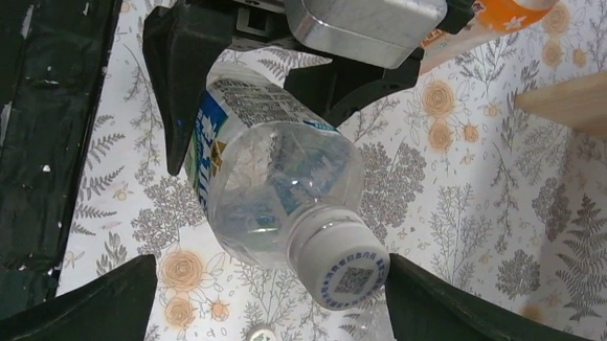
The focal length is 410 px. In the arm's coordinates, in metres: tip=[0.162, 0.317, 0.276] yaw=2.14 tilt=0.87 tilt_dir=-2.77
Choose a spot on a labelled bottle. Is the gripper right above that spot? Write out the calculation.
Labelled bottle: pixel (275, 176)
Where the gripper would land: (258, 256)
Offset right in the picture ≈ 0.005 m
Offset up in the picture ≈ 0.032 m
Picture right, in the arm's axes = (cos(yaw), sin(yaw)) = (cos(2.14), sin(2.14)) = (-0.539, 0.842)
Picture up, in the arm's axes = (-sin(yaw), cos(yaw)) = (-0.842, -0.539)
Move = offset right × picture right + offset up × picture up = 0.005 × (-0.539, 0.842) + 0.032 × (-0.842, -0.539) = (-0.030, -0.013) m
Target = tip + move = (0.162, 0.317) + (-0.030, -0.013) = (0.132, 0.304) m
Distance to move = √((-0.030)² + (-0.013)²) = 0.033 m
Lined up (within 0.02 m)? 0.033 ≥ 0.02, so no
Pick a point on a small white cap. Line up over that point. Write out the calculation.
Small white cap: pixel (262, 340)
Where the gripper would land: (258, 256)
Offset right in the picture ≈ 0.047 m
Offset up in the picture ≈ -0.117 m
Picture right, in the arm's axes = (cos(yaw), sin(yaw)) = (cos(2.14), sin(2.14)) = (-0.539, 0.842)
Picture up, in the arm's axes = (-sin(yaw), cos(yaw)) = (-0.842, -0.539)
Move = offset right × picture right + offset up × picture up = 0.047 × (-0.539, 0.842) + (-0.117) × (-0.842, -0.539) = (0.073, 0.103) m
Target = tip + move = (0.162, 0.317) + (0.073, 0.103) = (0.235, 0.420) m
Distance to move = √(0.073² + 0.103²) = 0.126 m
Lined up already (within 0.02 m)? 0.126 ≥ 0.02, so no
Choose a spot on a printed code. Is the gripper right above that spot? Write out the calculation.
Printed code: pixel (354, 279)
Where the gripper would land: (258, 256)
Offset right in the picture ≈ 0.025 m
Offset up in the picture ≈ -0.004 m
Picture right, in the arm's axes = (cos(yaw), sin(yaw)) = (cos(2.14), sin(2.14)) = (-0.539, 0.842)
Picture up, in the arm's axes = (-sin(yaw), cos(yaw)) = (-0.842, -0.539)
Move = offset right × picture right + offset up × picture up = 0.025 × (-0.539, 0.842) + (-0.004) × (-0.842, -0.539) = (-0.010, 0.023) m
Target = tip + move = (0.162, 0.317) + (-0.010, 0.023) = (0.152, 0.340) m
Distance to move = √((-0.010)² + 0.023²) = 0.025 m
Lined up (within 0.02 m)? 0.025 ≥ 0.02, so no
